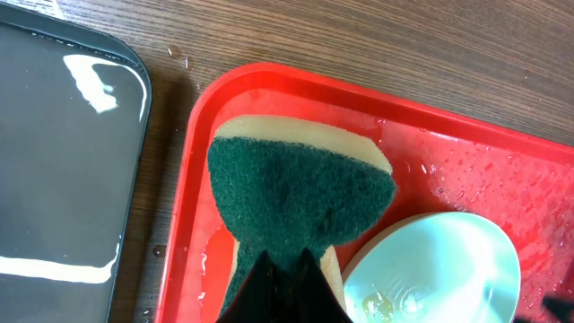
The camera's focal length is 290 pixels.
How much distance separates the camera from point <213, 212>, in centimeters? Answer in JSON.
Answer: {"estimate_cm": 20.0}
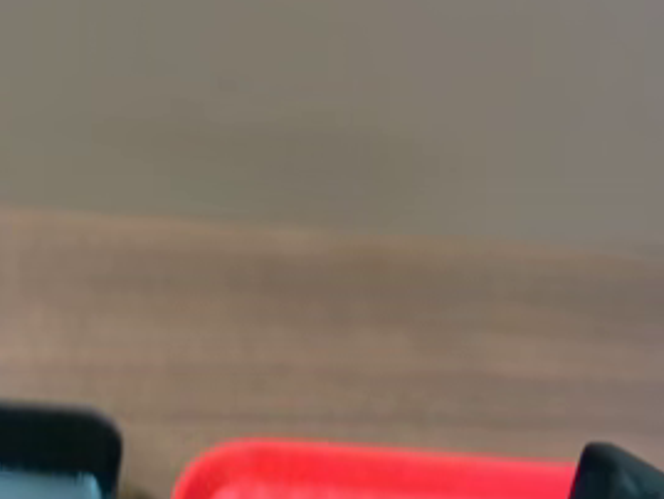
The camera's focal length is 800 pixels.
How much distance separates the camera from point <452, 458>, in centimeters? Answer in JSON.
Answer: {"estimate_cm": 43.0}
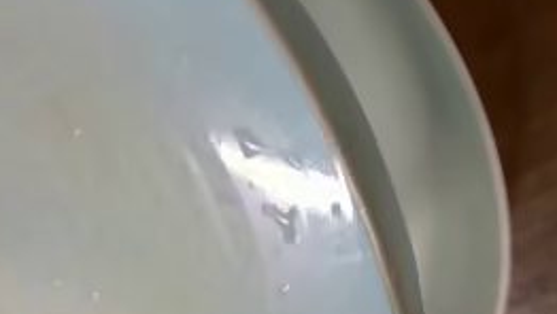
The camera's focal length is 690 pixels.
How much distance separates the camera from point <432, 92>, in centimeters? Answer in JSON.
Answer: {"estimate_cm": 11.4}
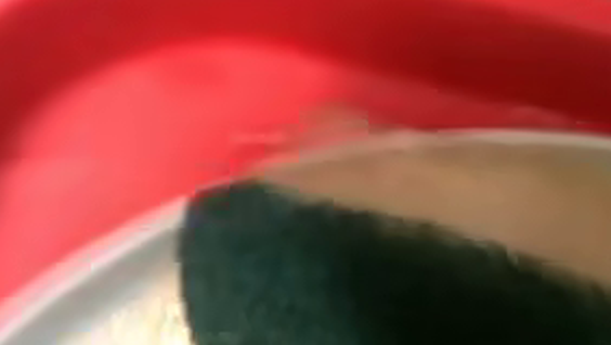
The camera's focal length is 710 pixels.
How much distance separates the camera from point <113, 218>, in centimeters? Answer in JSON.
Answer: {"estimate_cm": 10.0}
